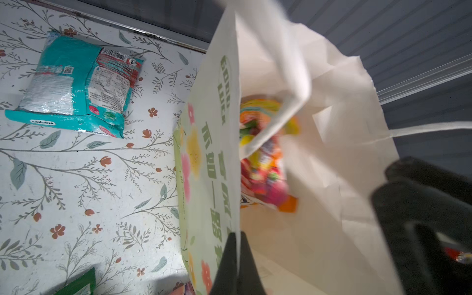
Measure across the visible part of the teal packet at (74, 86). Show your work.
Physical size ≈ 13.2 cm
Endpoints: (63, 128), (86, 42)
Apparent size = sqrt((86 - 63)^2 + (128 - 42)^2) = 89 px
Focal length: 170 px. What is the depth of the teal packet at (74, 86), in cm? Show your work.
Distance = focal length * physical size / apparent size = 170 * 13.2 / 89 = 25.2 cm
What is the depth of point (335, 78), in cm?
13.8
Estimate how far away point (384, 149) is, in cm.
13.4
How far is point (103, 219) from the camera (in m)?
0.257
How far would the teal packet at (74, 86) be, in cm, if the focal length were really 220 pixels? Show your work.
Distance = focal length * physical size / apparent size = 220 * 13.2 / 89 = 32.6 cm
